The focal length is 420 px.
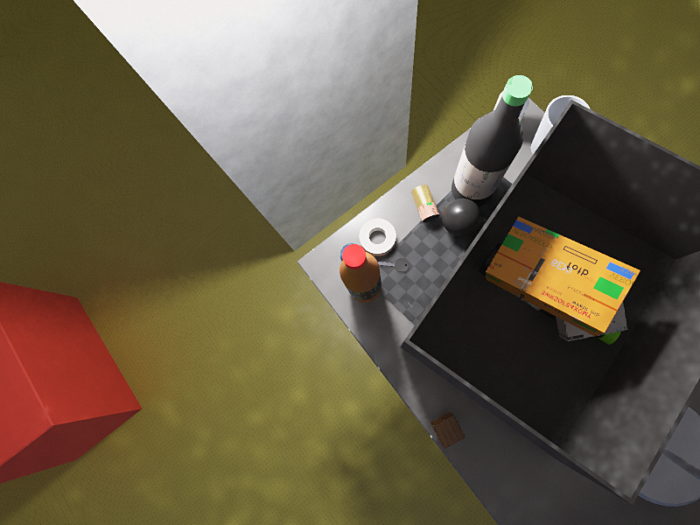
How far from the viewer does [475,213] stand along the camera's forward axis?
0.71 m

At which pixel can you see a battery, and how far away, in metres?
(424, 203), 0.755 metres

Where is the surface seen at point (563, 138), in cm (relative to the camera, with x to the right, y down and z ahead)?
(32.4, -18.9, 64.2)

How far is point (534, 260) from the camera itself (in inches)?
23.65

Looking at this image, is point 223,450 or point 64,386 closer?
point 64,386

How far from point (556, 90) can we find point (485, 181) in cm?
138.0

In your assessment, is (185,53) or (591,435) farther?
(185,53)

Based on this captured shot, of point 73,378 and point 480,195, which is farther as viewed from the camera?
point 73,378

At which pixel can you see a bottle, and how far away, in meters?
[360, 274], 0.584 meters

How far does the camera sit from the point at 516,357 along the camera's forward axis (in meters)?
0.71

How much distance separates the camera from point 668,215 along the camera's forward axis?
2.103ft

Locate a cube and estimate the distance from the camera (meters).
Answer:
(447,430), 0.663 meters

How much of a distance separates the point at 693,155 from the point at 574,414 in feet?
4.91

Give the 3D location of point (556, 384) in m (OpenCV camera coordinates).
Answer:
(0.341, 0.201, 0.695)

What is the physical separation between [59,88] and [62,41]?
0.869ft

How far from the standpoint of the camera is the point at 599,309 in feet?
1.84

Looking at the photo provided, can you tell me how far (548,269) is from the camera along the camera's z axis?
592 millimetres

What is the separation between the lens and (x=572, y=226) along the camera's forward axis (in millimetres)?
752

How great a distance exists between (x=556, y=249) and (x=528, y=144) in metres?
0.29

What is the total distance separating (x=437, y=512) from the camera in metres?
1.43
